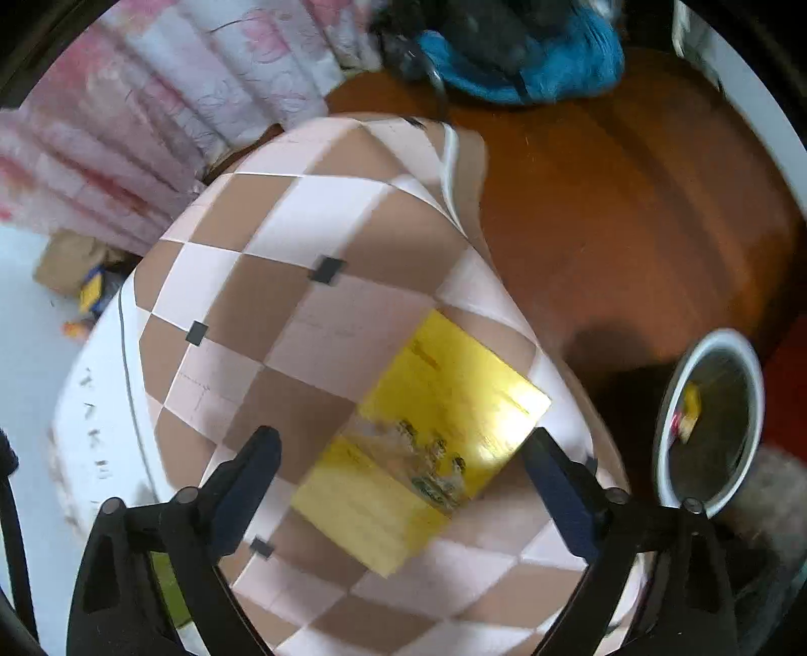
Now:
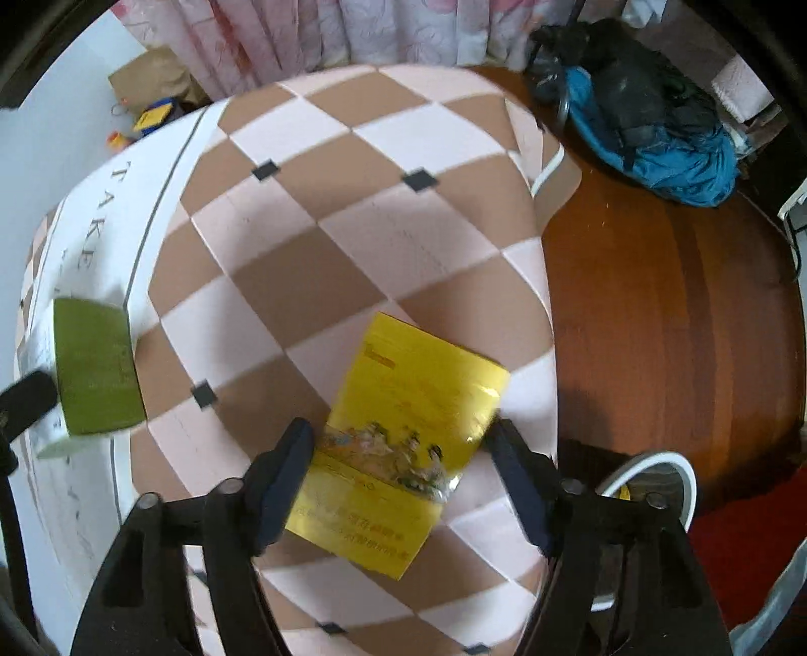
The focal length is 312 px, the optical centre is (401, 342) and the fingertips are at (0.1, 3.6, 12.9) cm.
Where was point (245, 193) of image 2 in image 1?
[193, 364]
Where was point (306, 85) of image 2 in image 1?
[186, 226]
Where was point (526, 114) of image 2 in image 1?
[395, 123]
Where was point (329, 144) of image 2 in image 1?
[233, 278]
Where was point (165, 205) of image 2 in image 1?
[137, 398]
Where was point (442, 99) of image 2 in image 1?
[304, 168]
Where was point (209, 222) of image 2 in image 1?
[180, 403]
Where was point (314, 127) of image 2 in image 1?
[213, 268]
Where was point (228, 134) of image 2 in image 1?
[149, 310]
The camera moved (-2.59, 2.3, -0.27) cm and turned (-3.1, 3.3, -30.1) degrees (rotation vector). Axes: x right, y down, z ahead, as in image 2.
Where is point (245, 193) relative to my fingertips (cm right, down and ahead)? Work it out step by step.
Same point in image 1: (193, 364)
Lens distortion: too large to triangulate
Depth by eye ≈ 13.5 cm
Right of the camera ≈ -8.2 cm
Down from the camera ≈ -7.8 cm
From the fingertips = (right, down, depth) − fingertips = (-8.2, -7.8, 13.5) − (0.1, 3.6, 12.9) = (-8.3, -11.4, 0.6) cm
Is that point where the fingertips would close? no
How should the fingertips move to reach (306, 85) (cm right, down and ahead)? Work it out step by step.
Same point in image 1: (186, 226)
Lens distortion: too large to triangulate
Depth by eye ≈ 14.2 cm
Right of the camera ≈ -6.1 cm
Down from the camera ≈ -16.6 cm
From the fingertips = (right, down, depth) − fingertips = (-6.1, -16.6, 14.2) − (0.1, 3.6, 12.9) = (-6.2, -20.2, 1.3) cm
Is that point where the fingertips would close? no
